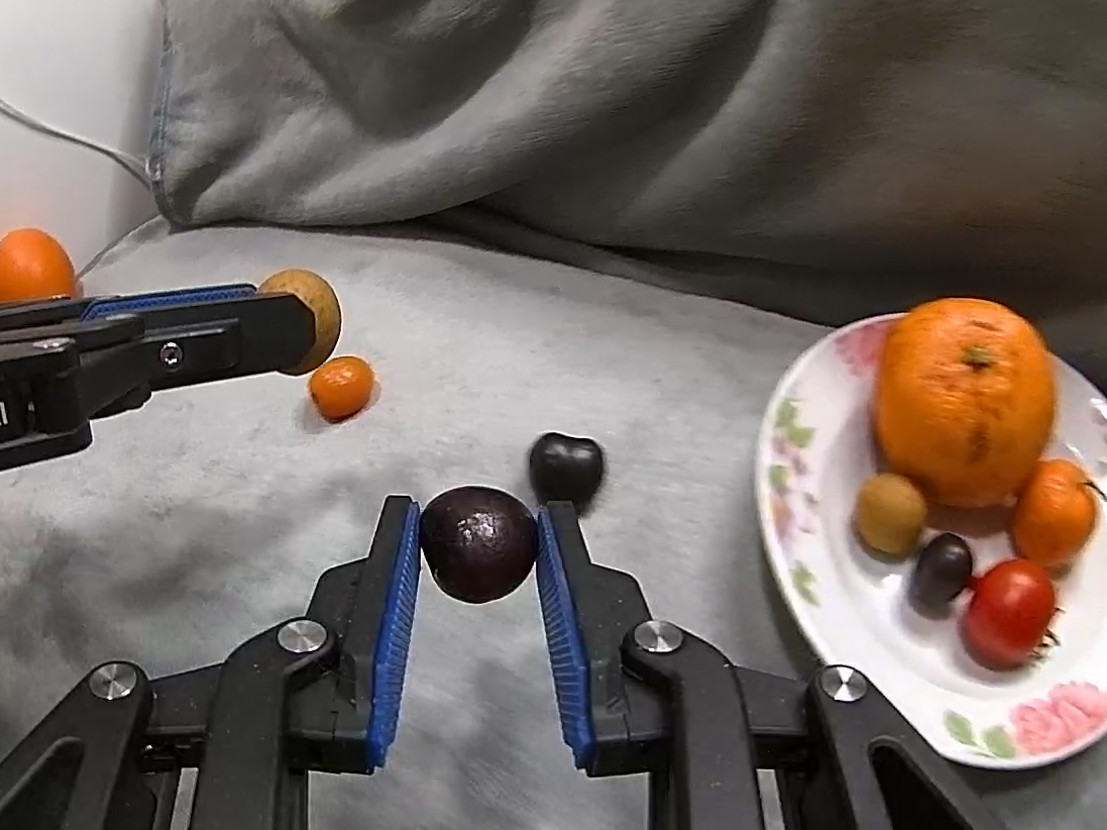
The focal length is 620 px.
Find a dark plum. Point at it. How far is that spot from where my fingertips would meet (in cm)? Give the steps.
Where the fingertips would meet: at (476, 533), depth ≈ 12.9 cm
Dark plum: at (478, 544), depth ≈ 11.6 cm
Forward = object depth - fingertip depth = 11.6 - 12.9 = -1.3 cm
Right of the fingertips ≈ 0.0 cm
Down from the fingertips ≈ -0.2 cm
Straight-line distance = sqrt(forward^2 + right^2 + down^2) = sqrt((-1.3)^2 + 0.0^2 + (-0.2)^2) = 1.3 cm
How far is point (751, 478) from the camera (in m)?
0.207
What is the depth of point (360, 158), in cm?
34.8
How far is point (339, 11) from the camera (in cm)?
26.9
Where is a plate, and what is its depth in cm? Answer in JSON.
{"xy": [850, 632], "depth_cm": 13.6}
